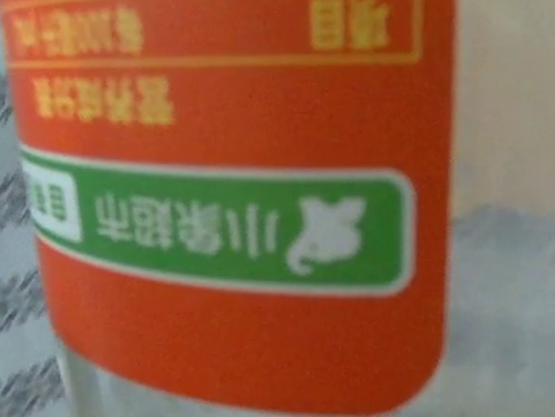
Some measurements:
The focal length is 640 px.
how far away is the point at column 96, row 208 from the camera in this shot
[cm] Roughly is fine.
6 centimeters, roughly.
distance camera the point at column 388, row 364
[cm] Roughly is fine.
It's roughly 5 centimeters from the lens.
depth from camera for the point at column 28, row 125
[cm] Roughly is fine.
Somewhere near 6 centimeters.
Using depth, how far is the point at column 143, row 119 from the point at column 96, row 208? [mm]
Roughly 10 millimeters in a straight line.
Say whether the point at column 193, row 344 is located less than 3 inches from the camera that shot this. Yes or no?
Yes.
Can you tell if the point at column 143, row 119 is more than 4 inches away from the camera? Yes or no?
No.
